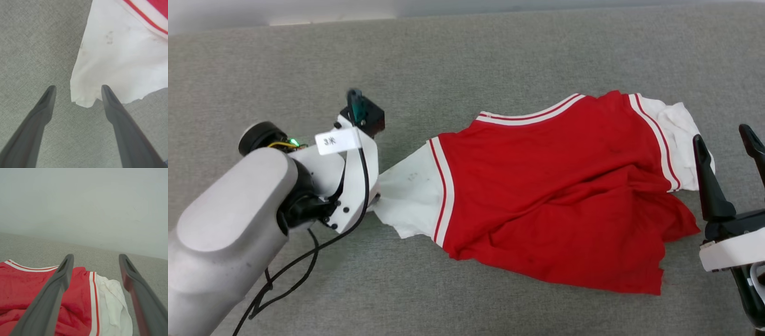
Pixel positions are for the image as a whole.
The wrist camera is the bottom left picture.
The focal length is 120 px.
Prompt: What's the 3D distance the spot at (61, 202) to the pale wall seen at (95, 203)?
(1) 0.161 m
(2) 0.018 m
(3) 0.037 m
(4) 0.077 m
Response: (1)

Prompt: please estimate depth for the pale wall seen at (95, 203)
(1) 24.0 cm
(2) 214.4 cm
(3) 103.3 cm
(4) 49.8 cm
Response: (4)

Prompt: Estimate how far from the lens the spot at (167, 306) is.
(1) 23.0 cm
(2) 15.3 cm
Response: (1)

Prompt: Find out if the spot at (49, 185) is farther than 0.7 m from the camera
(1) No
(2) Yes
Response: (1)

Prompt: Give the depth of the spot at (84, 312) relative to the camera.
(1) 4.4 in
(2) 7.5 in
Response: (2)

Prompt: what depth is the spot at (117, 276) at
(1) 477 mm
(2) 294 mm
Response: (2)

